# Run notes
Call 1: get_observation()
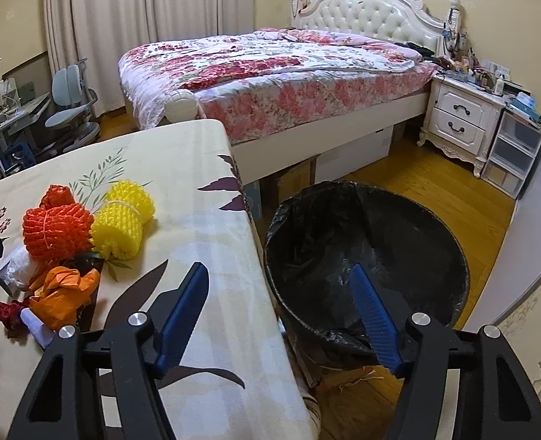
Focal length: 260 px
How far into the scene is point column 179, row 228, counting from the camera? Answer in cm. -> 25.4
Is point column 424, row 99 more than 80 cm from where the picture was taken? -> yes
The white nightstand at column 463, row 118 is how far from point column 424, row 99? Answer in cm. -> 30.8
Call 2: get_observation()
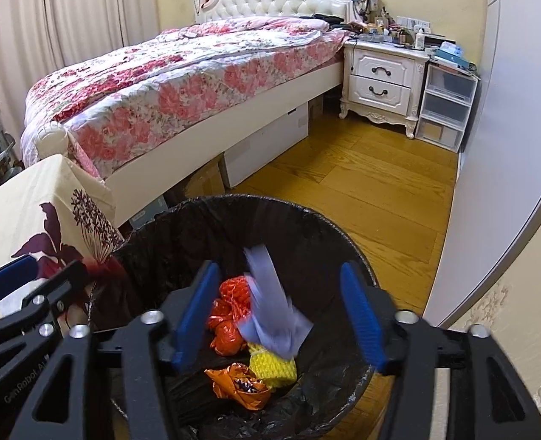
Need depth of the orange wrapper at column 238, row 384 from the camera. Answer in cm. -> 21.3
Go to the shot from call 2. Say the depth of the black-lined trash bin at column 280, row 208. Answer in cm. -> 28.8
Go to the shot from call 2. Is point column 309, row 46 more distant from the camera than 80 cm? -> yes
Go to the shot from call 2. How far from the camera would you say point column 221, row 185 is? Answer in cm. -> 113.2
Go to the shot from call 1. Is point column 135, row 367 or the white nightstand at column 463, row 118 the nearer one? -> point column 135, row 367
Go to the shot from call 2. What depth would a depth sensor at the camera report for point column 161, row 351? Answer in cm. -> 6.6
